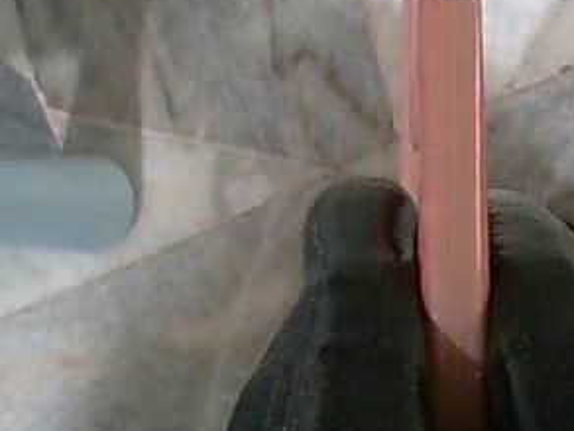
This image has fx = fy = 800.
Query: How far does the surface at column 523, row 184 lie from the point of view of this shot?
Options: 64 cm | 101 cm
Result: 64 cm
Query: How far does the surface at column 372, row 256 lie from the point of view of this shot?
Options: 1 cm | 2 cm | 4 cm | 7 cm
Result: 7 cm
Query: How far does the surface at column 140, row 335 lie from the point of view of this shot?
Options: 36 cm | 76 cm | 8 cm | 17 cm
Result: 76 cm
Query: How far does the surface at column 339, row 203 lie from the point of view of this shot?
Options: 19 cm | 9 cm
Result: 9 cm
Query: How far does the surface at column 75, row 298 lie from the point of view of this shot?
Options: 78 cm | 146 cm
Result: 78 cm
